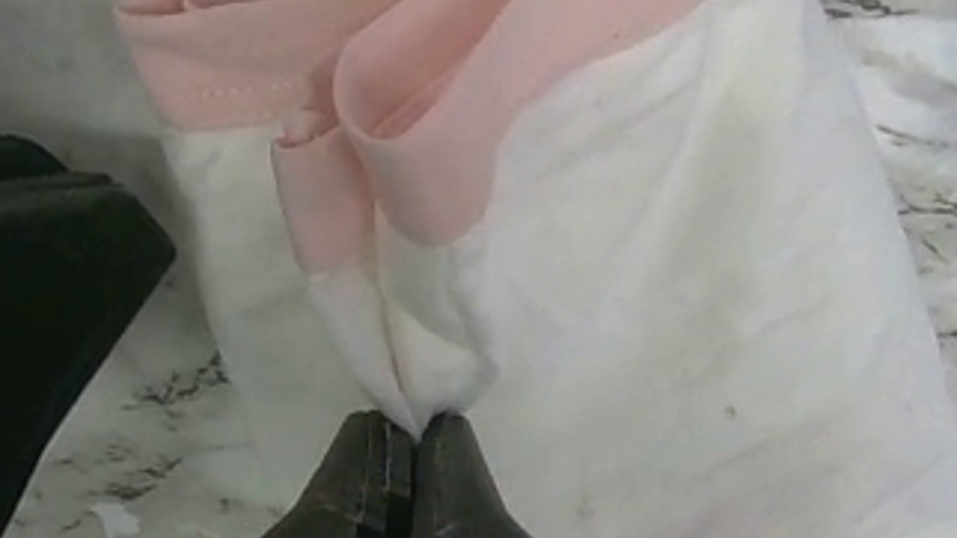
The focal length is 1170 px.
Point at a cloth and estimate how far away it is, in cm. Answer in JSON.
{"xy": [521, 144], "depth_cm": 14.6}
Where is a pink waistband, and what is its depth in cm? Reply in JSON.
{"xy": [393, 19], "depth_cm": 13.8}
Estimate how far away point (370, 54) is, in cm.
13.9
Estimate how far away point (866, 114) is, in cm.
15.6
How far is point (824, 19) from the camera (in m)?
0.149
